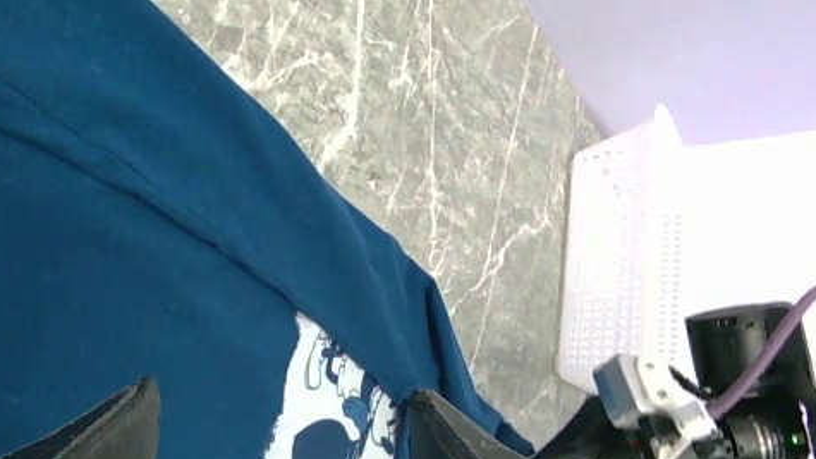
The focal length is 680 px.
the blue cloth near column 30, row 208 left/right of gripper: left
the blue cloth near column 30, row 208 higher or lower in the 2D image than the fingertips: higher
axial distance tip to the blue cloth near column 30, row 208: 0.11 metres
